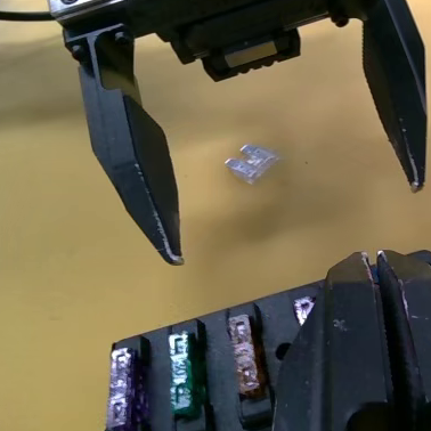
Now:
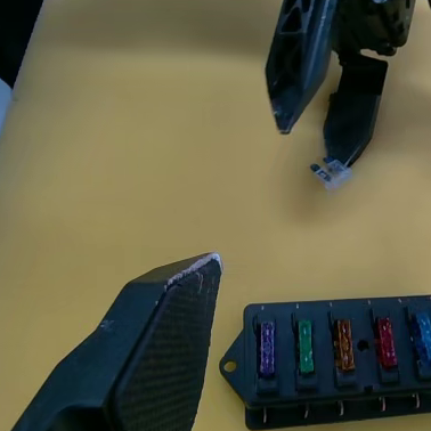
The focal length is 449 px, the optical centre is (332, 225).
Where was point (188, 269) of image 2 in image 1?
on the gripper
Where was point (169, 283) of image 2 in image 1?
on the gripper
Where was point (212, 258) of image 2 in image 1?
on the gripper
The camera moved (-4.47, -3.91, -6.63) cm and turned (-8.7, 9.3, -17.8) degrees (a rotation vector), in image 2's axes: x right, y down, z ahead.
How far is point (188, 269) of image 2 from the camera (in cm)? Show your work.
Match in image 1: it moves with the camera, so can't triangulate
Depth ≈ 8.7 cm
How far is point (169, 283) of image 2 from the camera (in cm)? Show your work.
Match in image 1: it moves with the camera, so can't triangulate
Depth ≈ 7.7 cm
